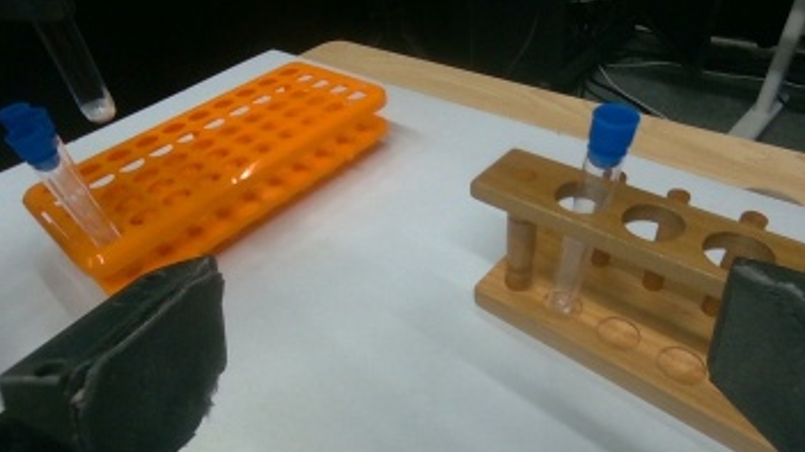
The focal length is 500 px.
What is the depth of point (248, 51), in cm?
131.4
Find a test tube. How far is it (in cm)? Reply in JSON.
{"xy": [615, 118], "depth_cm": 17.5}
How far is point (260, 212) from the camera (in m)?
0.34
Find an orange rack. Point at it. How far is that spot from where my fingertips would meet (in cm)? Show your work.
Where the fingertips would meet: pixel (453, 276), depth: about 11.2 cm
Orange rack: pixel (198, 177), depth: about 32.6 cm
Forward = object depth - fingertip depth = 32.6 - 11.2 = 21.4 cm
Right of the fingertips: about -15.0 cm
Down from the fingertips: about -5.2 cm
Total distance = sqrt(forward^2 + right^2 + down^2) = sqrt(21.4^2 + (-15.0)^2 + (-5.2)^2) = 26.6 cm
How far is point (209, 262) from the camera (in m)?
0.08
